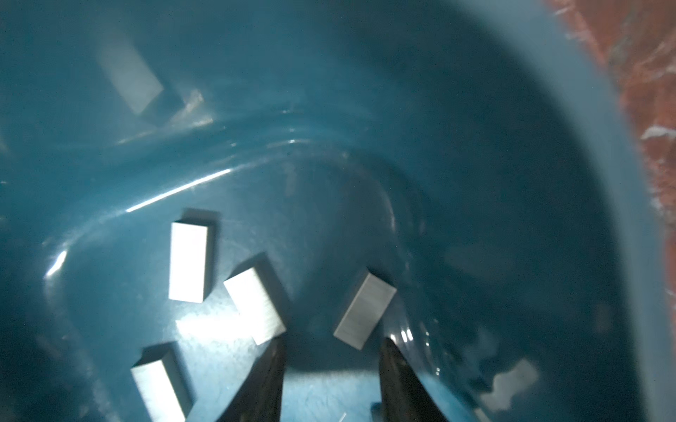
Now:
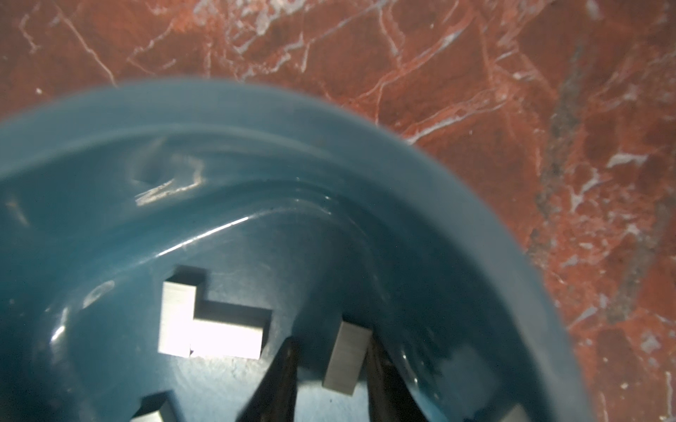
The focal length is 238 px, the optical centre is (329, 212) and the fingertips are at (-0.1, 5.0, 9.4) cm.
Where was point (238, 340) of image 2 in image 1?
[249, 290]
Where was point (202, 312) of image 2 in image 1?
[212, 259]
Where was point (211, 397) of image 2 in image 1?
[216, 350]
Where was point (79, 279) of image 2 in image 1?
[77, 218]
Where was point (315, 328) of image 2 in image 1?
[329, 284]
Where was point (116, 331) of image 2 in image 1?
[115, 277]
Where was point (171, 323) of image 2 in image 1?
[182, 267]
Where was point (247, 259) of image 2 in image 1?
[259, 206]
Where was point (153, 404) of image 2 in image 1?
[154, 355]
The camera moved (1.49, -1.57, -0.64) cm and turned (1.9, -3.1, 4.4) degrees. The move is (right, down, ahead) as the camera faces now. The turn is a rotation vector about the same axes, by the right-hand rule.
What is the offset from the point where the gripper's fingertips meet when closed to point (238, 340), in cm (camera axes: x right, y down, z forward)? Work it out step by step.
In image 1: (249, 290)
Lens distortion: small
With the camera's turn undone = (249, 290) rotated by (-1.9, 3.1, -4.4) degrees = (269, 303)
Disparity in y = 303 - 340 = -37 px
Pixels from centre = 303 - 212 = 91 px
Depth = (focal length × move down - pixels from centre × move ahead) / disparity = (238 × (-1.57) - 91 × (-0.64)) / (-37) = (-373.66 - (-58.24)) / (-37) = -315.42 / (-37) = 8.5 cm
Right of the camera ≈ -3.3 cm
Down from the camera ≈ 4.3 cm
Offset = (right, down, depth) - fingertips = (-3.3, 4.3, 8.5) - (-0.1, 5.0, 9.4) = (-3.2, -0.7, -0.9) cm
Between the fingers? maybe
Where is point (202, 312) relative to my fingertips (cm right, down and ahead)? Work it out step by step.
In image 1: (212, 259)
Lens distortion: small, but non-square pixels can throw off triangulation
Depth ≈ 9.1 cm
Right of the camera ≈ -4.8 cm
Down from the camera ≈ 3.6 cm
Offset = (right, down, depth) - fingertips = (-4.8, 3.6, 9.1) - (-0.1, 5.0, 9.4) = (-4.7, -1.4, -0.3) cm
Between the fingers? maybe
